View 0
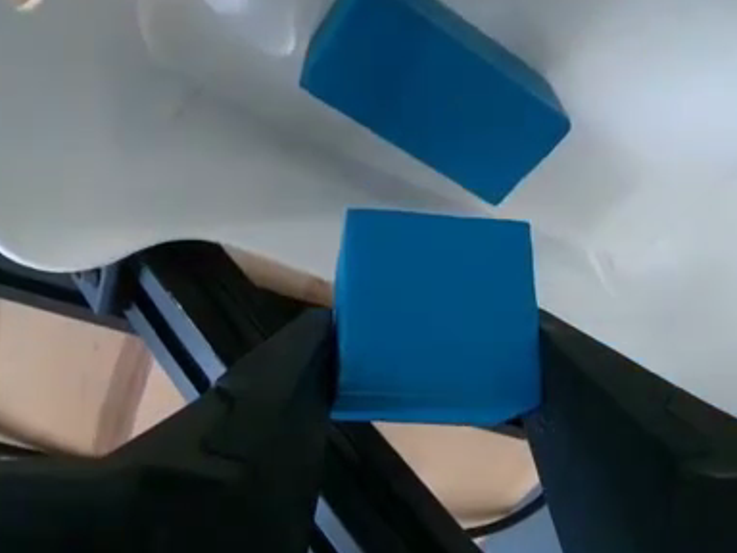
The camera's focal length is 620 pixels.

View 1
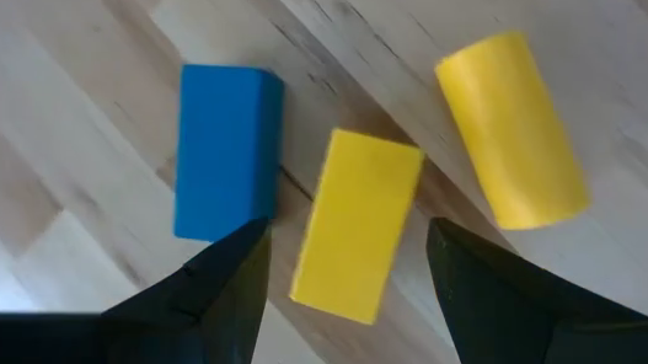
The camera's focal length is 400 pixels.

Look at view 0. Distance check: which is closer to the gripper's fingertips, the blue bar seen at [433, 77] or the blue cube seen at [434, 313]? blue cube
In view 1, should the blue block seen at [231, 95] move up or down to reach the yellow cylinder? down
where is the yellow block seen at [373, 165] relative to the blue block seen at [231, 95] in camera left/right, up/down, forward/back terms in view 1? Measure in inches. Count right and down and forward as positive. 2, 1, 0
